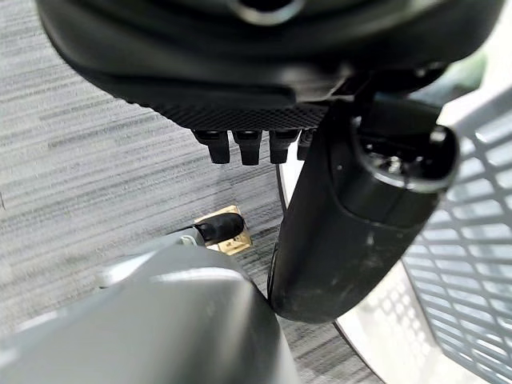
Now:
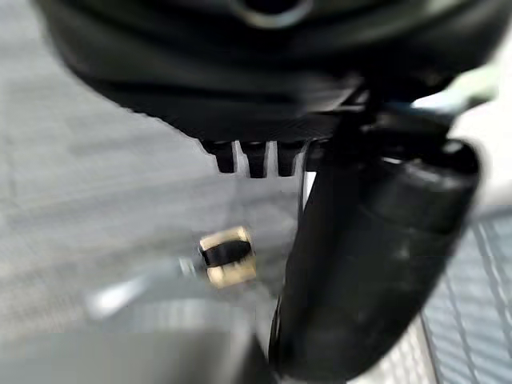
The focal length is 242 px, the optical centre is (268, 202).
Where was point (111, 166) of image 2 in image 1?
[95, 160]
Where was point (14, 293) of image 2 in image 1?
[20, 293]
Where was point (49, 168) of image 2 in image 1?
[33, 169]
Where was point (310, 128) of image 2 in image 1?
on the gripper
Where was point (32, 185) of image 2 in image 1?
[19, 187]
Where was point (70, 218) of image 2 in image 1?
[62, 215]
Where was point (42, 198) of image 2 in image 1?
[31, 199]
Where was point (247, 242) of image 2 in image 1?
[240, 216]
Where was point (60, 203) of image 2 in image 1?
[50, 202]
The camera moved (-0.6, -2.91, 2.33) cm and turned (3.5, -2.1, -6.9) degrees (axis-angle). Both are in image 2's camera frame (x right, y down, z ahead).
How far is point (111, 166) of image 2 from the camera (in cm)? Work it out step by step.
Match in image 1: (95, 160)
Lens distortion: small
With the camera's turn undone = (95, 160) rotated by (-3.5, 2.1, 6.9) degrees = (115, 157)
Parallax in y = 157 - 166 = -9 px, too small to triangulate
Estimated depth ≈ 59.2 cm
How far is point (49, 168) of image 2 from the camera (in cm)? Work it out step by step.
Match in image 1: (33, 169)
Lens distortion: small
With the camera's turn undone = (33, 169) rotated by (-3.5, 2.1, 6.9) degrees = (56, 159)
Parallax in y = 159 - 168 = -9 px, too small to triangulate
Estimated depth ≈ 56.8 cm
